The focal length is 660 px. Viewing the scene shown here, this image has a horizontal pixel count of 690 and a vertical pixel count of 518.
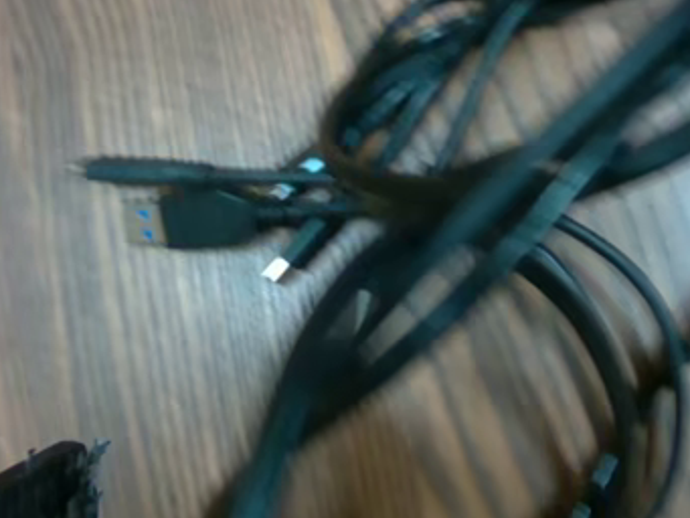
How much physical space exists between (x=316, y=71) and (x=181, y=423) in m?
0.11

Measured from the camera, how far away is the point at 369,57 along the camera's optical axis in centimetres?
18.6

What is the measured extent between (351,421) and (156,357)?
0.192 feet

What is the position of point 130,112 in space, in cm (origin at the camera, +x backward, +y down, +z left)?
(-19.7, -4.3, 6.2)

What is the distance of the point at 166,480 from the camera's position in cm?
19.2

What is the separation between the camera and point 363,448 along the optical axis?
0.601 feet

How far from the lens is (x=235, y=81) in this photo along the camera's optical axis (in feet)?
0.63

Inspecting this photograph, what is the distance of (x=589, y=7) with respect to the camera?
6.94 inches

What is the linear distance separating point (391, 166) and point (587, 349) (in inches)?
2.90

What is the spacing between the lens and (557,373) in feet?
0.57

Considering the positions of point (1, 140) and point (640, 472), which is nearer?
point (640, 472)

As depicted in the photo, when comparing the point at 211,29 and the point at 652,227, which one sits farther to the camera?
the point at 211,29

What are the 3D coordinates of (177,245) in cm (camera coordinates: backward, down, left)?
(-19.1, -0.4, 4.7)

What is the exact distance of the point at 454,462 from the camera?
0.18 metres

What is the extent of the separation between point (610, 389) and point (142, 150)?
5.79 inches

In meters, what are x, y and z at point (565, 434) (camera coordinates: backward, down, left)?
(-0.174, 0.048, -0.060)

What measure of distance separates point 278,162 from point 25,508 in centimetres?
12.4

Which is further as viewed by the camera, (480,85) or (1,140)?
(1,140)

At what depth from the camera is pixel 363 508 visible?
18.3cm

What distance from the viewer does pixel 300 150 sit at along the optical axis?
18.9 centimetres

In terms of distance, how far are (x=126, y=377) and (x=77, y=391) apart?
0.01 m
